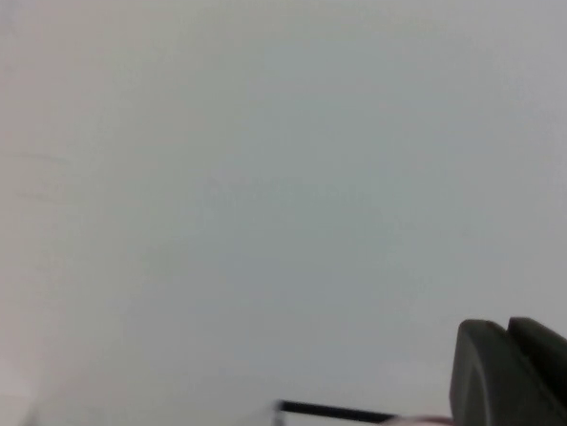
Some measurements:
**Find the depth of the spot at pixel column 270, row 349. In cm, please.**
69 centimetres

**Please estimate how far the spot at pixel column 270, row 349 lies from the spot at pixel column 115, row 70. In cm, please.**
36 centimetres

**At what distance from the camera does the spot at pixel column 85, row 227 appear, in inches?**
25 inches

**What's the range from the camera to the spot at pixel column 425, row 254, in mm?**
671 millimetres

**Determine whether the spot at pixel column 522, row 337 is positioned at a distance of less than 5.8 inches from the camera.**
yep

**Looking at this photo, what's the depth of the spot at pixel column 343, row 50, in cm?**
59 centimetres

